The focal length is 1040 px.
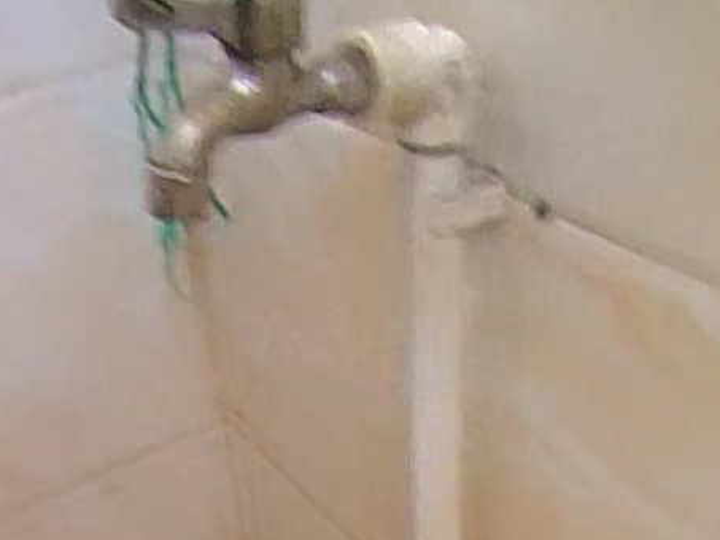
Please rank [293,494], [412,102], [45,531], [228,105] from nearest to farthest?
[228,105]
[412,102]
[45,531]
[293,494]

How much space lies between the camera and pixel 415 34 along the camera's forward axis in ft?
1.268

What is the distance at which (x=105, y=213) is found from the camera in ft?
2.225

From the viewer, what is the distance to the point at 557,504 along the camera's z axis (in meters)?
0.500

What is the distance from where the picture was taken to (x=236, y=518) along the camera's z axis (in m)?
0.852

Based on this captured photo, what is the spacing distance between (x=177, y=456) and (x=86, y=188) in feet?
0.822

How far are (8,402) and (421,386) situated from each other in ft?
1.093

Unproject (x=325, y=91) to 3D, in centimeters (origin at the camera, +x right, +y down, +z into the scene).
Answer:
(-1.3, -6.5, 37.8)

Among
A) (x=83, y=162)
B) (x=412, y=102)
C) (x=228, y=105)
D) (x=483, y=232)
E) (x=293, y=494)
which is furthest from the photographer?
(x=293, y=494)

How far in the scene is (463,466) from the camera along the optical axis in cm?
53.2

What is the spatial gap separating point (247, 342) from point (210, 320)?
0.033 m

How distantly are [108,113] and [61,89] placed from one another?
0.033 m

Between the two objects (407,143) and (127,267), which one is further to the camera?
(127,267)

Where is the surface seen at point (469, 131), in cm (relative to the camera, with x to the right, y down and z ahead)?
(4.2, -5.4, 41.0)

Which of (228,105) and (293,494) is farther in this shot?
(293,494)

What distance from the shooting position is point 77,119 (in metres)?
0.628

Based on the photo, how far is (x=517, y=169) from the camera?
432mm

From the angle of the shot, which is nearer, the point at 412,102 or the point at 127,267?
the point at 412,102

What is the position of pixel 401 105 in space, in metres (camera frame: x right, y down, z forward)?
(0.015, -0.061, 0.392)

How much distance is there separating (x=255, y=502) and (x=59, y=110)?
14.84 inches

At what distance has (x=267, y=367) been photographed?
2.528 ft

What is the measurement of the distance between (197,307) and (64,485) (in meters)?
0.161

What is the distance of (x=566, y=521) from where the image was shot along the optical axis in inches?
19.72
